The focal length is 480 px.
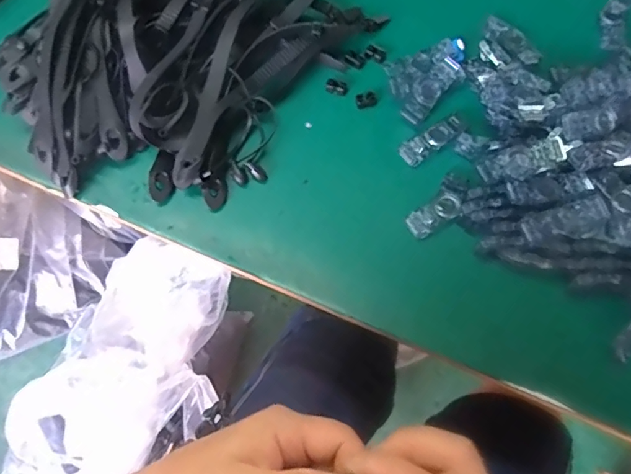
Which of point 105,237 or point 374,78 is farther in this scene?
point 105,237

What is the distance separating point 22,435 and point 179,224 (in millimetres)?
758

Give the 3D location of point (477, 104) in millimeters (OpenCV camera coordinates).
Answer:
(129, -106, 383)

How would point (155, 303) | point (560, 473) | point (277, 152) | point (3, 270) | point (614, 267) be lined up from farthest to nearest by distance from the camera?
point (3, 270), point (155, 303), point (560, 473), point (277, 152), point (614, 267)

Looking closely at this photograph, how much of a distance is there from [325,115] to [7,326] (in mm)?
875

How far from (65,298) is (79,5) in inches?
29.89

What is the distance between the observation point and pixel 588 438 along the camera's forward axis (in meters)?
0.961

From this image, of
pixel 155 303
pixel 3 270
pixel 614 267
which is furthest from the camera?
pixel 3 270

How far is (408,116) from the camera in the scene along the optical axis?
1.233ft

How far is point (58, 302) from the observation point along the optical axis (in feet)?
3.181

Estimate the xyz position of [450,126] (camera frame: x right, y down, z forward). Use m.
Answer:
(0.105, -0.086, 0.373)

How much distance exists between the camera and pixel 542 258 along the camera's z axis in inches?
12.74

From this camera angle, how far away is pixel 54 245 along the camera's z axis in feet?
3.192

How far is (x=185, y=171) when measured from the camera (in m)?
0.346

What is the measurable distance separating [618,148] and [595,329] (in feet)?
0.421

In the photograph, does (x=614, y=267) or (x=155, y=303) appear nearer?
(x=614, y=267)

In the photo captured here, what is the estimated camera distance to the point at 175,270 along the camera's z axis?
81.2 centimetres

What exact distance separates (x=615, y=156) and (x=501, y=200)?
8.5 centimetres

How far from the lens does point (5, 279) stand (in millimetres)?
952

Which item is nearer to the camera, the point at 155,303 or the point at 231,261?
the point at 231,261

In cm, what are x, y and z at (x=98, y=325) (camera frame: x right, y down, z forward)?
(-38.7, 15.7, 85.5)

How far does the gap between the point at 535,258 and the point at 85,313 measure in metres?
0.915

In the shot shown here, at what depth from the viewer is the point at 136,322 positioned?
83.5 cm
